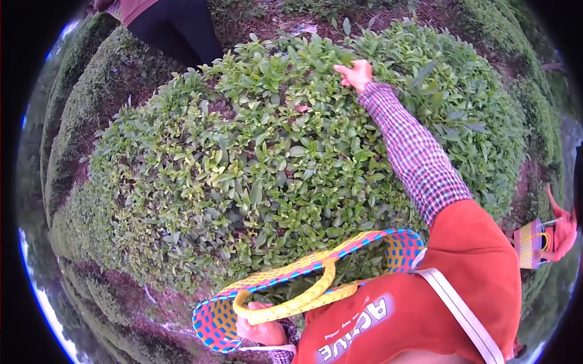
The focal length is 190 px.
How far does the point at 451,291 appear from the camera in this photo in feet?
0.371

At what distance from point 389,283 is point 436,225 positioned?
10.4 centimetres

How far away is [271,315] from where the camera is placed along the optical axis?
0.164m

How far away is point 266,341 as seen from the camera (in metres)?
0.212

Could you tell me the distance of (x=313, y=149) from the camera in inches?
15.17

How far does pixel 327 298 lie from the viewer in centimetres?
18.8

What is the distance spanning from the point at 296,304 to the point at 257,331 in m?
0.120

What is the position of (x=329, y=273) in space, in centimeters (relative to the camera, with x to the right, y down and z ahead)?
(3.2, 10.5, 21.5)

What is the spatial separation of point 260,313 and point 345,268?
0.263 metres

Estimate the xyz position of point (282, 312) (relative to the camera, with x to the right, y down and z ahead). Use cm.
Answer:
(-2.3, 12.8, 16.2)

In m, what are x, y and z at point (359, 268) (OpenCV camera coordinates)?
(0.125, 0.180, 0.385)

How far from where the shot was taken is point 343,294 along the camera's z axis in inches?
8.00

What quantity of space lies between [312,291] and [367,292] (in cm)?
11.6

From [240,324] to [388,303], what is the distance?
209 millimetres

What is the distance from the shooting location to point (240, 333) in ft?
0.673

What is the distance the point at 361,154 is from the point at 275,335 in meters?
0.376

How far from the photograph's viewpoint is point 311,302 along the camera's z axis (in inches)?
7.02

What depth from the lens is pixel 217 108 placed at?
123.4cm
